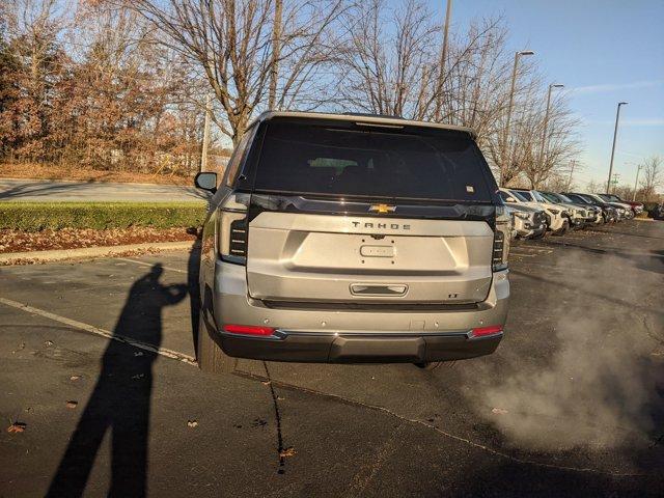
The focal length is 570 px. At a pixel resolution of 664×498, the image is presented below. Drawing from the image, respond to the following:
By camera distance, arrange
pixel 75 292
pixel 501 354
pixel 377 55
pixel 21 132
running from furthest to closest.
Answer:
1. pixel 21 132
2. pixel 377 55
3. pixel 75 292
4. pixel 501 354

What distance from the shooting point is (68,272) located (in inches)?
318

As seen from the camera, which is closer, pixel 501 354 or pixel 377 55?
pixel 501 354

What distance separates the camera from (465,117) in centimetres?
1705

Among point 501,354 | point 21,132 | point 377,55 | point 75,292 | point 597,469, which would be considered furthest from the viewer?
point 21,132

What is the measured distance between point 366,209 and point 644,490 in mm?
2090

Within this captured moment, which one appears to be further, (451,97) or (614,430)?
(451,97)

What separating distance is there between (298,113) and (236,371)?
207 cm

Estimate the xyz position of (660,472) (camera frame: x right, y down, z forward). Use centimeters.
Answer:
(182, 124, 316)

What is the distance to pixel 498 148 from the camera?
82.4 feet

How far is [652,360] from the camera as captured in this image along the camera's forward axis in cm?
536

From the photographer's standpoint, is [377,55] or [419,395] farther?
[377,55]

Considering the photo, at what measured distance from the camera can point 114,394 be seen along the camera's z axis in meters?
3.84

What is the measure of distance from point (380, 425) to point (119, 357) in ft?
7.41

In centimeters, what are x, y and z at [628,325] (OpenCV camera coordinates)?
(358, 92, 689)

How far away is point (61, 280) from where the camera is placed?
294 inches

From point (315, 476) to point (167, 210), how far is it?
10.6 metres

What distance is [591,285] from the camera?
9.94 metres

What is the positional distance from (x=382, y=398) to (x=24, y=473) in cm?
225

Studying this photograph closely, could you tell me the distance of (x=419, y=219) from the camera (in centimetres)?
339

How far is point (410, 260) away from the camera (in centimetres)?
341

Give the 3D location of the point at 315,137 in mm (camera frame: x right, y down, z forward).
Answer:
(-104, -723, 3695)

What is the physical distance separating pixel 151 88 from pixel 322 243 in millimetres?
28609
